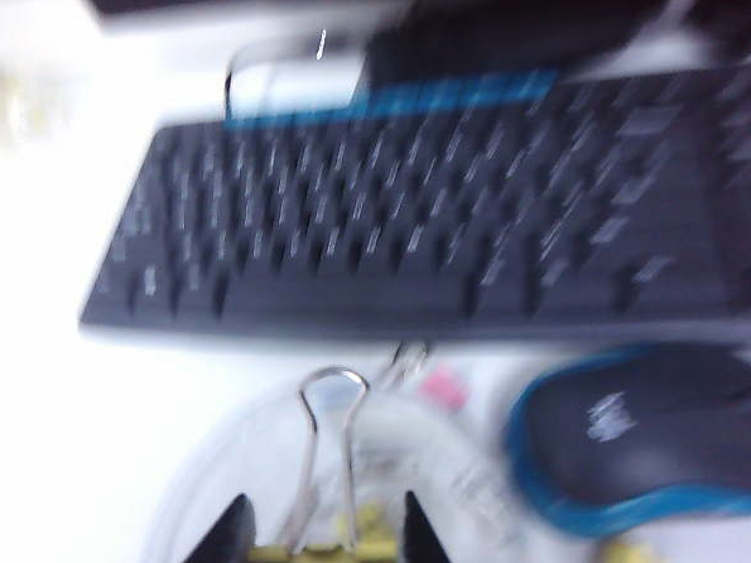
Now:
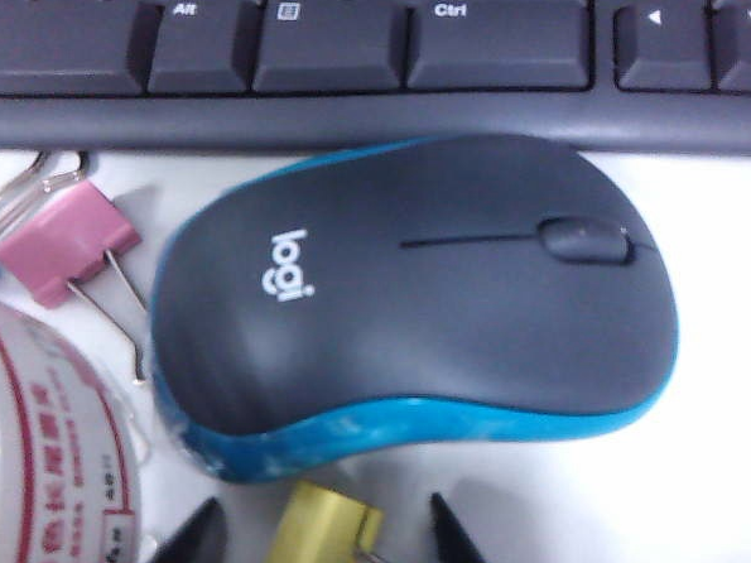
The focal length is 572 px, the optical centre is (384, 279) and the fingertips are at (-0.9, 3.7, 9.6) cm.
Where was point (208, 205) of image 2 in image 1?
[537, 382]
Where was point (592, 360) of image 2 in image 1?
out of view
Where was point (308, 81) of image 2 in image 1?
[565, 315]
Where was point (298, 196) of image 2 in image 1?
[599, 384]
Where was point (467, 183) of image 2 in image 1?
[684, 376]
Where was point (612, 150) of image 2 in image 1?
out of view
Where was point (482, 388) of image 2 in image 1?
[721, 483]
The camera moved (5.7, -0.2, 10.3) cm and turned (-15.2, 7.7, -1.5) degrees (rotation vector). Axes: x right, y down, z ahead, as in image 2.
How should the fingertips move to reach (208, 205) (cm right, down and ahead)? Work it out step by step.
Same point in image 1: (537, 382)
Lens distortion: small
Corrected for the turn = (537, 382) rotated by (15.2, -7.7, 1.5) degrees = (455, 231)
Parallax in x = 455 − 208 = 247 px
Pixels from centre = 455 − 384 = 71 px
Depth = (focal length × move right − pixels from centre × move ahead) ÷ parallax = (572 × 5.7 − 71 × 10.3) ÷ 247 = (3260.4 − 731.3) ÷ 247 = 2529.1 ÷ 247 = 10.2 cm
Right of the camera = (x − centre x) × depth ÷ focal length = (208 − 384) × 10.2 ÷ 572 = -3.1 cm
Down from the camera = (y − centre y) × depth ÷ focal length = (205 − 279) × 10.2 ÷ 572 = -1.3 cm
Offset = (right, down, depth) − fingertips = (-3.1, -1.3, 10.2) − (-0.9, 3.7, 9.6) = (-2.2, -5.0, 0.6) cm
If I closed now, would that point be between the fingertips? no
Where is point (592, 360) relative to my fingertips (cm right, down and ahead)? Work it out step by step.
Same point in image 1: out of view, so can't triangulate
Depth ≈ 9.2 cm
Right of the camera = (x − centre x) × depth ÷ focal length = (592 − 384) × 9.2 ÷ 572 = 3.3 cm
Down from the camera = (y − centre y) × depth ÷ focal length = (360 − 279) × 9.2 ÷ 572 = 1.3 cm
Offset = (right, down, depth) − fingertips = (3.3, 1.3, 9.2) − (-0.9, 3.7, 9.6) = (4.2, -2.4, -0.4) cm
If I closed now, would that point be between the fingertips? no
